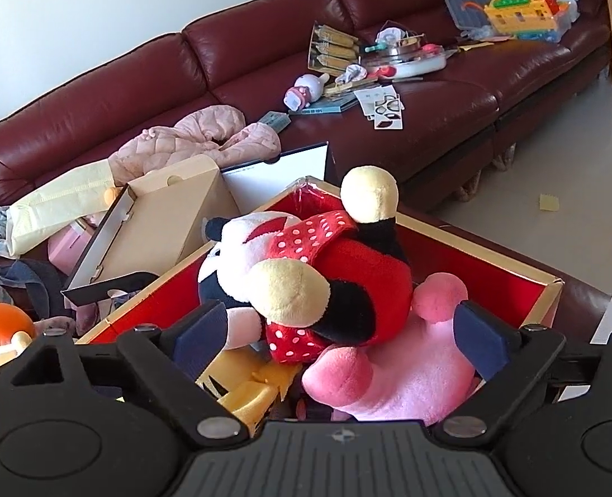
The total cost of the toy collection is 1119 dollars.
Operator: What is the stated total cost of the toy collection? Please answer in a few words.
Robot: 1119 dollars
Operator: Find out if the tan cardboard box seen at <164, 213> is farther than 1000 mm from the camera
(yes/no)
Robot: No
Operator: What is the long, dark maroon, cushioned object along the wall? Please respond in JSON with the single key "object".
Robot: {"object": "sofa"}
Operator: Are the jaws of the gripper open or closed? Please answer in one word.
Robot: Open
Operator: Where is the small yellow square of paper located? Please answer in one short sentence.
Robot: The small yellow square of paper is on the floor.
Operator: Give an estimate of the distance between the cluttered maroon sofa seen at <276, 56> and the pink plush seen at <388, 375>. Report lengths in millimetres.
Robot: Looks like 1519 mm.
